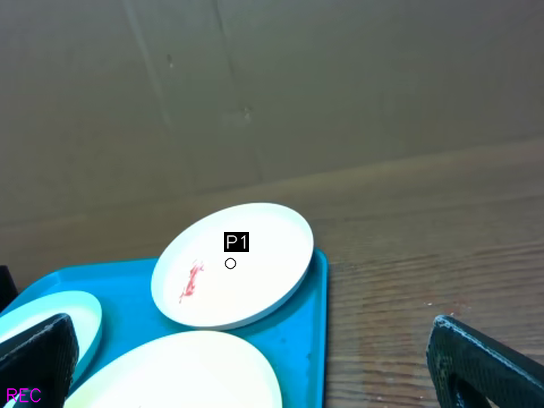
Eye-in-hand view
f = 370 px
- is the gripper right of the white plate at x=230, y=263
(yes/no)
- Yes
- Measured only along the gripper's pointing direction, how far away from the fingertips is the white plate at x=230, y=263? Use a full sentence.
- Projected onto the approach axis, the distance from the fingertips to the white plate at x=230, y=263 comes to 0.291 meters.
